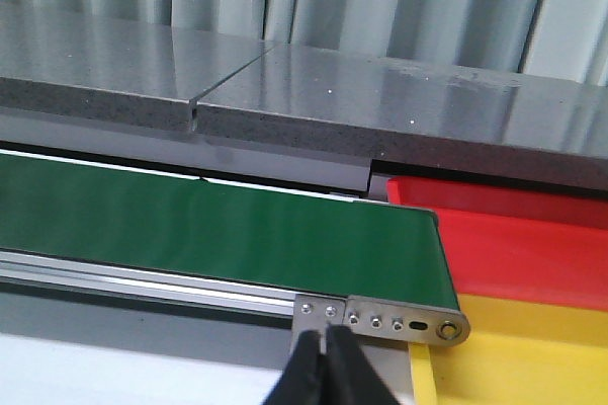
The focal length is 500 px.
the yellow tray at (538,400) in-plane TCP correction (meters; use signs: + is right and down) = (0.149, 0.164)
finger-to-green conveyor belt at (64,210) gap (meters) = 0.337
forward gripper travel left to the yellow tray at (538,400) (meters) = 0.193
